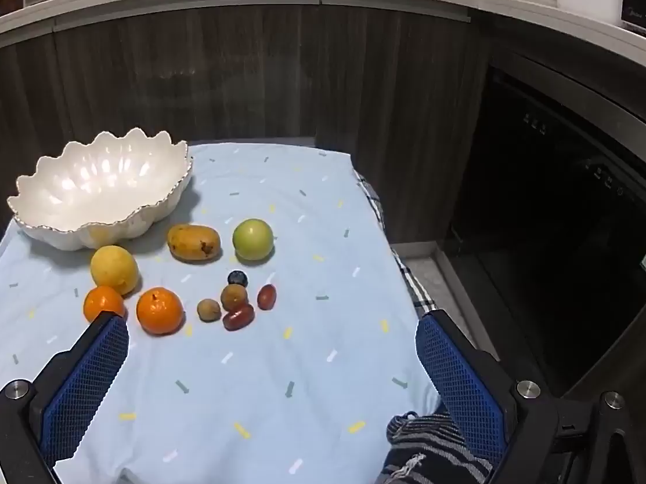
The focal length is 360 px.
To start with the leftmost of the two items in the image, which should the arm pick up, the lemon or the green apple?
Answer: the lemon
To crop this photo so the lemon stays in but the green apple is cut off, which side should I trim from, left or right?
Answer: right
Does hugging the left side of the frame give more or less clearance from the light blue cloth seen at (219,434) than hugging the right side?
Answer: less
